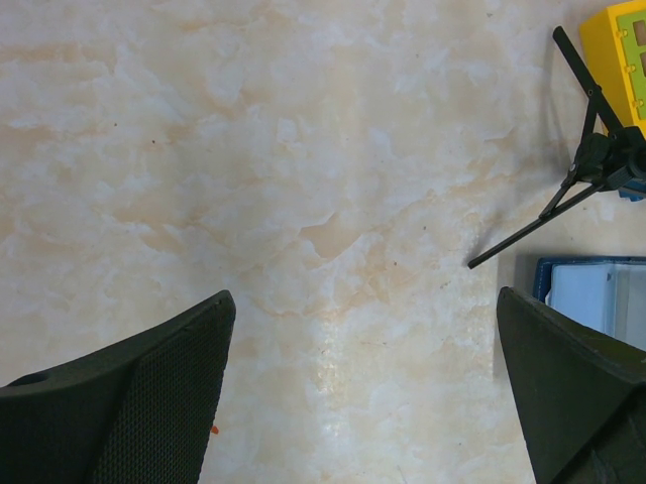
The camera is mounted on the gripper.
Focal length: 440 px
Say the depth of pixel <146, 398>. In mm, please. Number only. 93
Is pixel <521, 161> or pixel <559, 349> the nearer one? pixel <559, 349>
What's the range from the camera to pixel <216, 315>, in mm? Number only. 132
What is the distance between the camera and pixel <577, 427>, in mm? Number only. 86
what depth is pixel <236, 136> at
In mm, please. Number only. 304
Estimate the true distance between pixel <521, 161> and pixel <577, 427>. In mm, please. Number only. 265
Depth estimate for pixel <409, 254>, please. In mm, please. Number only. 313
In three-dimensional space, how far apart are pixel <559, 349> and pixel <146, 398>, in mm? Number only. 90
